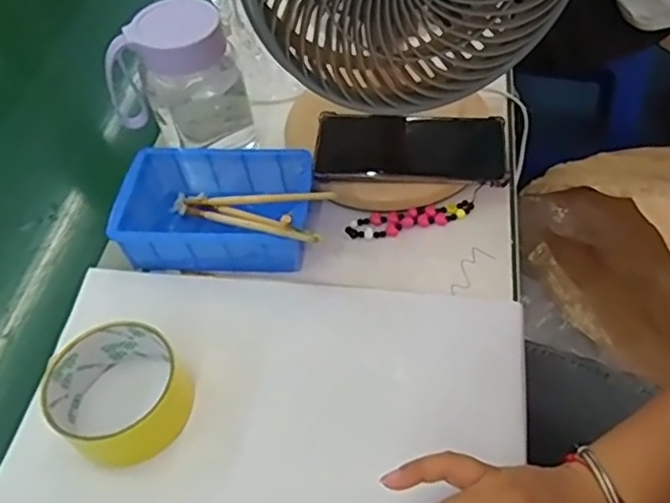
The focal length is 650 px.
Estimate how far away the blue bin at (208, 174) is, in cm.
53.2
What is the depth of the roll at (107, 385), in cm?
43.7
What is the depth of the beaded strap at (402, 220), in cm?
55.5
